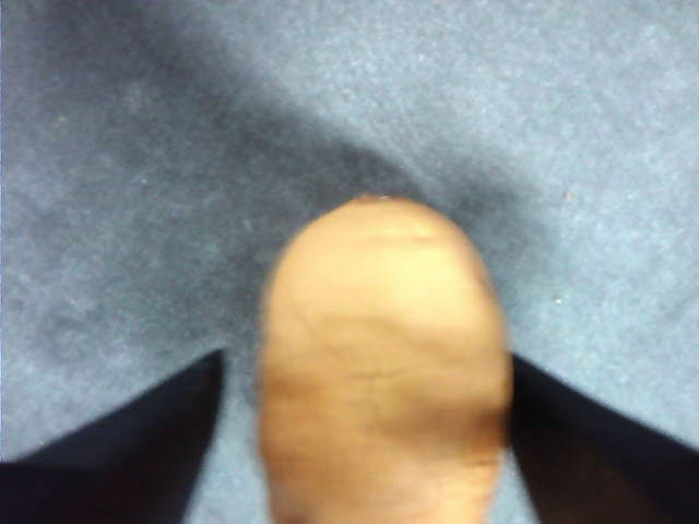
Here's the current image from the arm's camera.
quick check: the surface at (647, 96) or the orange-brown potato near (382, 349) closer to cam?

orange-brown potato near (382, 349)

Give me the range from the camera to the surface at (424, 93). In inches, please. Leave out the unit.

5.7

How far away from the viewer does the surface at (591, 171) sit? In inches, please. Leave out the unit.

5.9

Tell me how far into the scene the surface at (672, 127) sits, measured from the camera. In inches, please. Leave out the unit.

5.8

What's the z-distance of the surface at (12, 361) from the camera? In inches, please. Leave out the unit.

6.1

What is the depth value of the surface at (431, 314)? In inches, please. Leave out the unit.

4.0

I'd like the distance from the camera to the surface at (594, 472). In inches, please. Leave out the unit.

3.4

